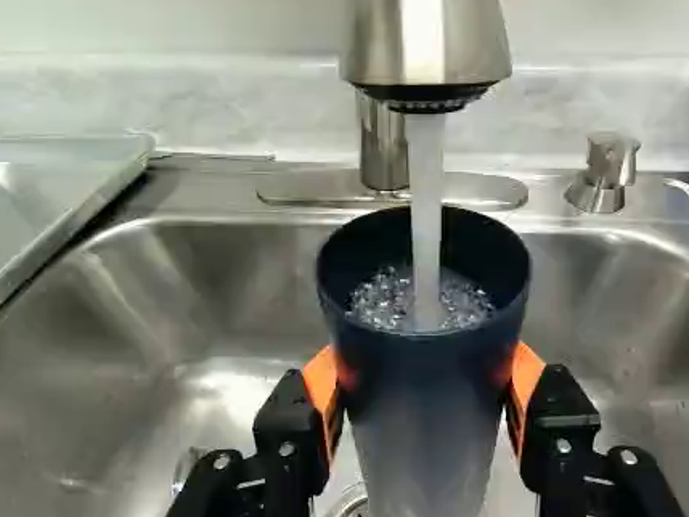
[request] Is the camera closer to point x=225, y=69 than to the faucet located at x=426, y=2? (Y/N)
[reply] N
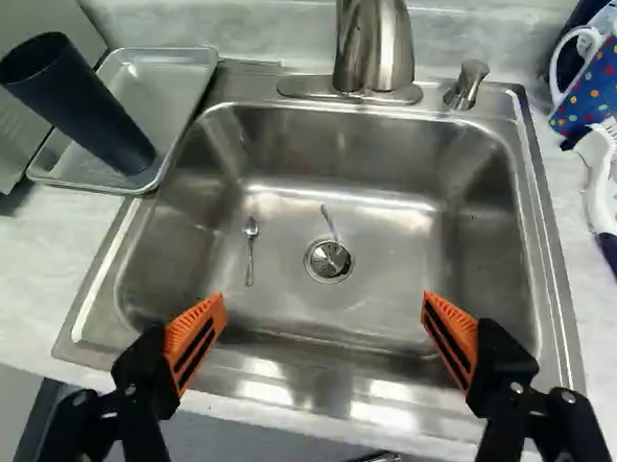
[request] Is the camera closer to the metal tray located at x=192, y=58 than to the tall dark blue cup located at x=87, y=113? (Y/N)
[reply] N
